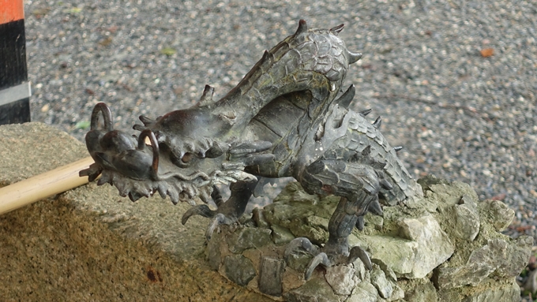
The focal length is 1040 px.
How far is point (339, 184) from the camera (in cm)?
153.3
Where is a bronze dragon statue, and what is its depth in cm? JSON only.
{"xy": [264, 145], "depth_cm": 148.5}
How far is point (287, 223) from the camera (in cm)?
171.8
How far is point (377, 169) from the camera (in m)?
1.599
